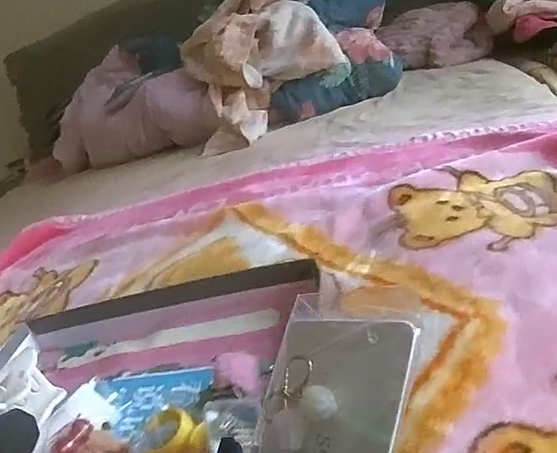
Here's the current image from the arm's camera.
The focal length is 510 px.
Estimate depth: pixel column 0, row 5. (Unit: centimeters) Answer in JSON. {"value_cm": 225}
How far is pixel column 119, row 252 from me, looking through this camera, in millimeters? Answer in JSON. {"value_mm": 658}
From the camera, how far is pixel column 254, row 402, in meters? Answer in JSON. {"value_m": 0.26}
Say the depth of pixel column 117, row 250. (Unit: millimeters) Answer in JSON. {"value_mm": 667}
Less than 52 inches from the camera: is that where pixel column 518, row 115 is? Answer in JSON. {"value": true}
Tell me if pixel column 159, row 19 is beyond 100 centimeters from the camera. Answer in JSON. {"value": true}
